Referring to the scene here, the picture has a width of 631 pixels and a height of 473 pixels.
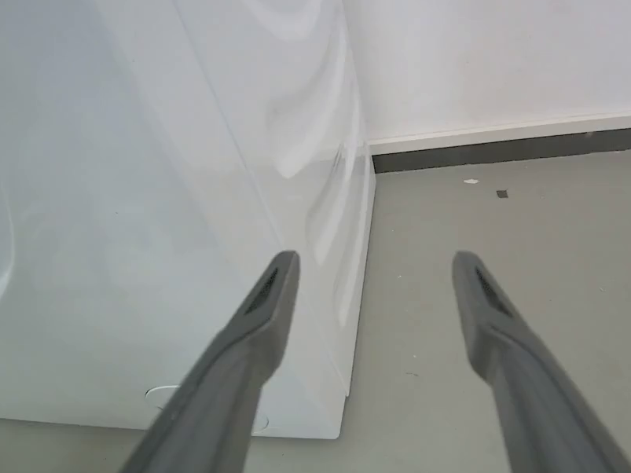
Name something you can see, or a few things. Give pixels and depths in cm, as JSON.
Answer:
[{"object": "washing machine", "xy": [104, 198], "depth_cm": 20.2}, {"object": "dark baseboard", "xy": [613, 141], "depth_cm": 61.3}]

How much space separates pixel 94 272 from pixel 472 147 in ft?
2.061

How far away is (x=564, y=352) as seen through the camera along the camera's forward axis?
1.324 feet

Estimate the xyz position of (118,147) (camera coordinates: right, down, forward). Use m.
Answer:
(-0.085, -0.039, 0.179)

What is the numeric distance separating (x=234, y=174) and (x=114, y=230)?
0.224 ft

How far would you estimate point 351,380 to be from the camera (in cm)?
45.5

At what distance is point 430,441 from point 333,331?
0.499ft

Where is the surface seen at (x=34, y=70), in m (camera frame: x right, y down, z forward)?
(-0.108, -0.064, 0.161)

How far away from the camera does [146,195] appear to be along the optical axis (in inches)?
7.67

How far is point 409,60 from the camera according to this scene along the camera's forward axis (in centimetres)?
61.1

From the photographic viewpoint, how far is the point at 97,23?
0.480ft

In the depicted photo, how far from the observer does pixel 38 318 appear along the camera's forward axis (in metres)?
0.301

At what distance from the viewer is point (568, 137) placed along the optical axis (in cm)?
62.7

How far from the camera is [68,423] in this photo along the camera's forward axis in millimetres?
487

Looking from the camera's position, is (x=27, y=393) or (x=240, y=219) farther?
(x=27, y=393)

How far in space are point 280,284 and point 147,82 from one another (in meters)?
0.116

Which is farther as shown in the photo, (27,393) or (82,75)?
(27,393)

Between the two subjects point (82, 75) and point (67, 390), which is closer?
point (82, 75)
